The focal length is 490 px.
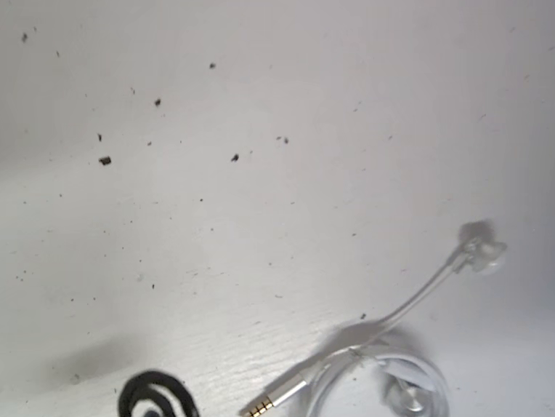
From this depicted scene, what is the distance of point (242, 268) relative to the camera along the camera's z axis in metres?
0.197

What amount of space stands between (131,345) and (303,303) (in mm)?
72

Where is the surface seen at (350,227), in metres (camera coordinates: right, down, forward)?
(0.027, 0.008, 0.210)

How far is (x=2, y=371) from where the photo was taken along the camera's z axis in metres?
0.169

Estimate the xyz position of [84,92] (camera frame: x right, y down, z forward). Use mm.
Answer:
(-70, -39, 168)

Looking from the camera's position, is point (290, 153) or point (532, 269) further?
point (532, 269)

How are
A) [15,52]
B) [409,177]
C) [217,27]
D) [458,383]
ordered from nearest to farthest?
1. [15,52]
2. [217,27]
3. [409,177]
4. [458,383]

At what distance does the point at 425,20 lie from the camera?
209mm

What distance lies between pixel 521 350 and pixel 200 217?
0.521 feet

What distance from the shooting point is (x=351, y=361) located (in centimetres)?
21.6

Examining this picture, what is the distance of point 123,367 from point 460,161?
0.159m

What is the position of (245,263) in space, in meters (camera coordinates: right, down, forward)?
(-0.014, 0.021, 0.197)

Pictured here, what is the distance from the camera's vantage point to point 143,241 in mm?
182

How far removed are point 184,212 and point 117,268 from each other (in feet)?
0.108

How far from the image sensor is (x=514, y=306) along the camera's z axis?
24.2 centimetres

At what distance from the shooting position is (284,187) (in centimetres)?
19.8

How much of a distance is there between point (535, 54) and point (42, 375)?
0.231 metres

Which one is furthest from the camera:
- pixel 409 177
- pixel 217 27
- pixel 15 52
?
pixel 409 177

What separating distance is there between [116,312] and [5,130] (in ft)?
0.250

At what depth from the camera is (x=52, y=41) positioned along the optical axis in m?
0.162

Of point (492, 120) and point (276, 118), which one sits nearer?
point (276, 118)

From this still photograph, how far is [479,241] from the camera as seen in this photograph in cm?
22.9
